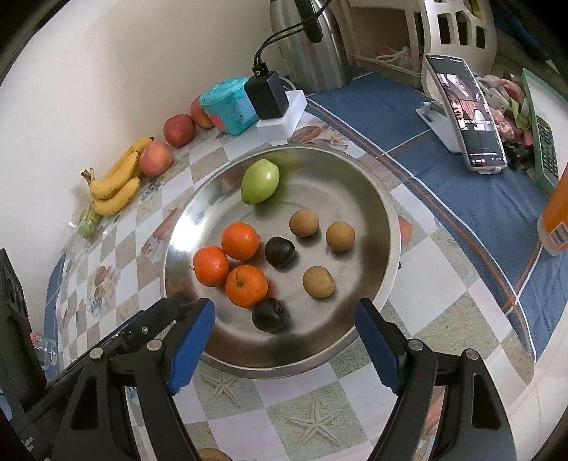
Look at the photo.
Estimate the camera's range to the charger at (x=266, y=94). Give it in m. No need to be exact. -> ~0.24 m
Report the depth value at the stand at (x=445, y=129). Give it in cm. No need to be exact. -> ~21 cm
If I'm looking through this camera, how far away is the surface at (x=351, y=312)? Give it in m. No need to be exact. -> ~0.15 m
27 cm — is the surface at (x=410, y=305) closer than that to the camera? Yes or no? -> yes
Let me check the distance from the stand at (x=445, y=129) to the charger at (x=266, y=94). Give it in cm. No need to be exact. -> ~25 cm
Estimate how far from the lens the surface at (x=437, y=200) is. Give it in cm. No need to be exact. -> ~18 cm
